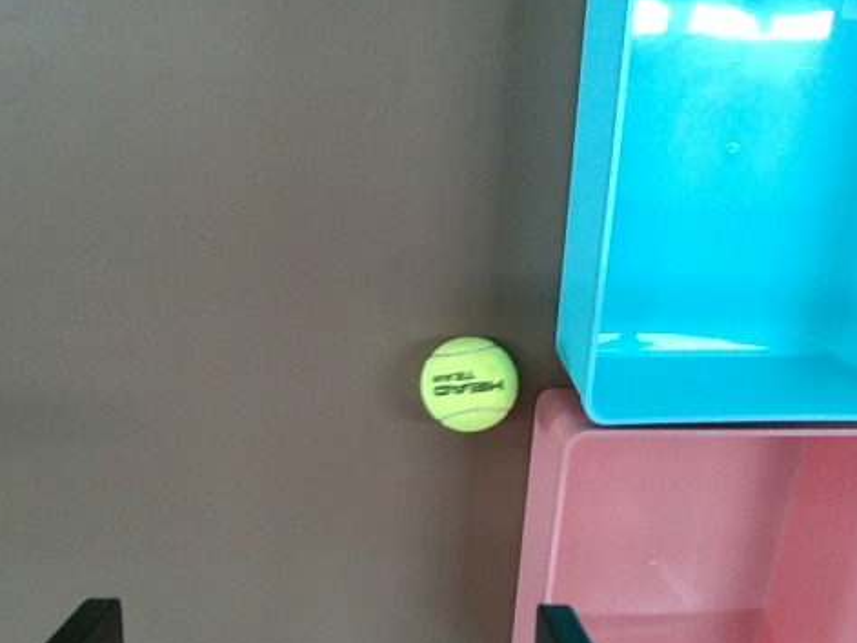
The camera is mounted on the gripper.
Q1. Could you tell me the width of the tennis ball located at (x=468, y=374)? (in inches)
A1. Around 2.8 inches across.

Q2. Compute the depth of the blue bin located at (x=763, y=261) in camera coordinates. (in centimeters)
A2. Close to 51.3 centimeters.

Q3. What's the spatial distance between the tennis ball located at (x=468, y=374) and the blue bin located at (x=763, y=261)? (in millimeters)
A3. Roughly 234 millimeters.

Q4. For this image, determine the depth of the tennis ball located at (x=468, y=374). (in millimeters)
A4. Approximately 495 millimeters.

